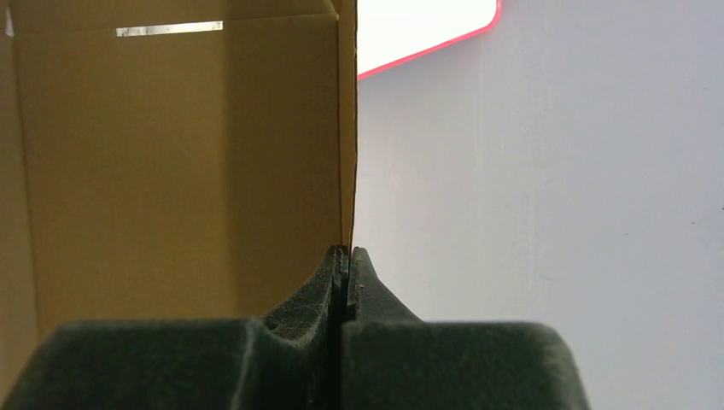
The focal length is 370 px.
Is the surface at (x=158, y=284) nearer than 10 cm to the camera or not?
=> No
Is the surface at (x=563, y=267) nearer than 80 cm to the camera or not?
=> Yes
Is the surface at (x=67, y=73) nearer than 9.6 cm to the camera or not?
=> No
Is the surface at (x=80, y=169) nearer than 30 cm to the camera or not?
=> Yes
